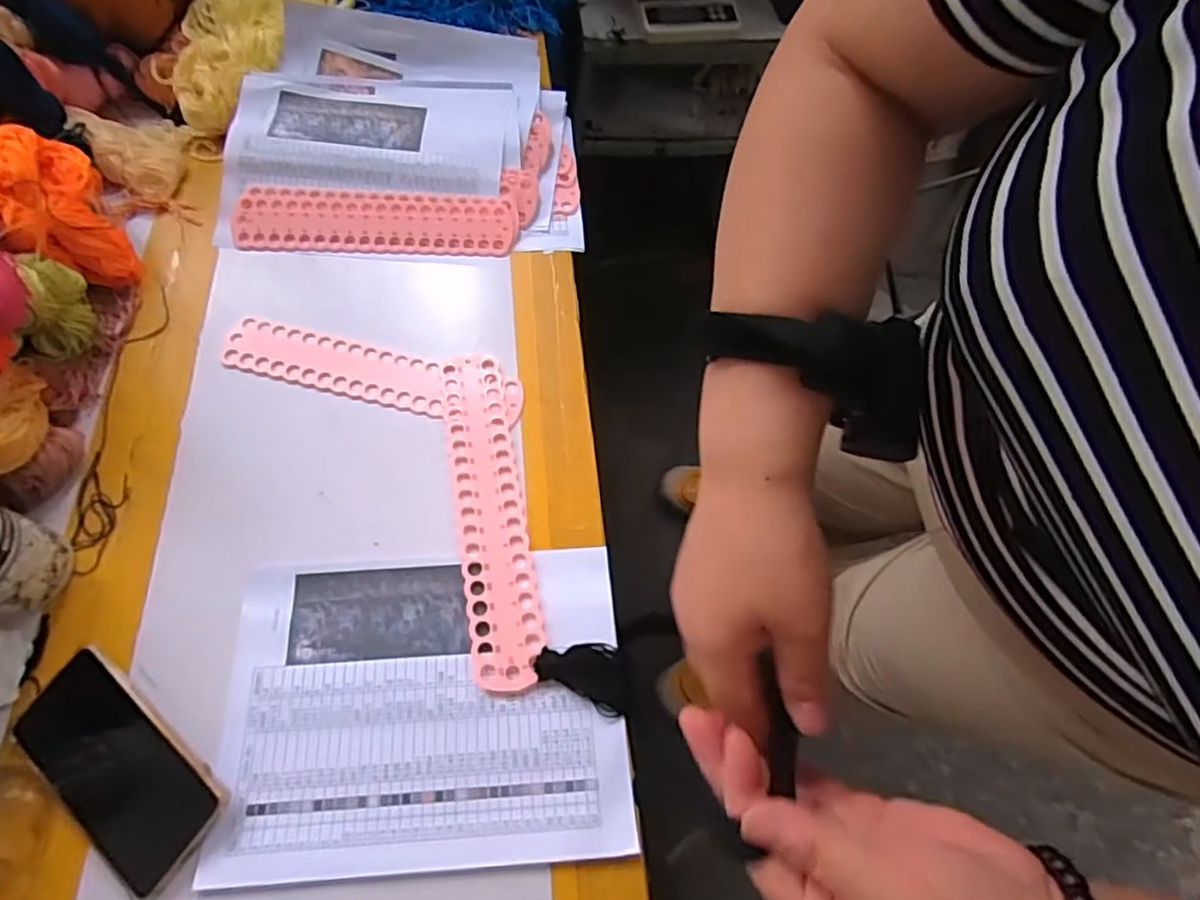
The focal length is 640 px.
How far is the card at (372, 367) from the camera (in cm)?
60.8
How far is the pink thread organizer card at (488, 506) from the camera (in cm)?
55.0
